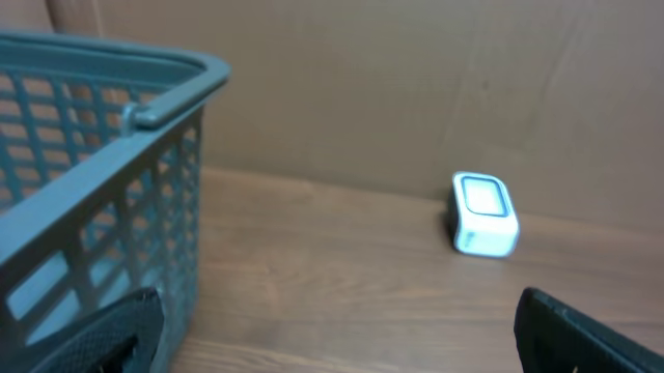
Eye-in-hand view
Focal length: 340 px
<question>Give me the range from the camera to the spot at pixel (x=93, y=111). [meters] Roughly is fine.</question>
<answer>0.31</answer>
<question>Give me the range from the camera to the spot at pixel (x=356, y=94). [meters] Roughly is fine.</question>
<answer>0.60</answer>
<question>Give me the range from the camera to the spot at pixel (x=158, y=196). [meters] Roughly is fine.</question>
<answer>0.21</answer>
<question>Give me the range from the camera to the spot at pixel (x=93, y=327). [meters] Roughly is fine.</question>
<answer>0.07</answer>
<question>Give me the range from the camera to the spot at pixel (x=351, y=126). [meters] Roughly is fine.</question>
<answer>0.63</answer>
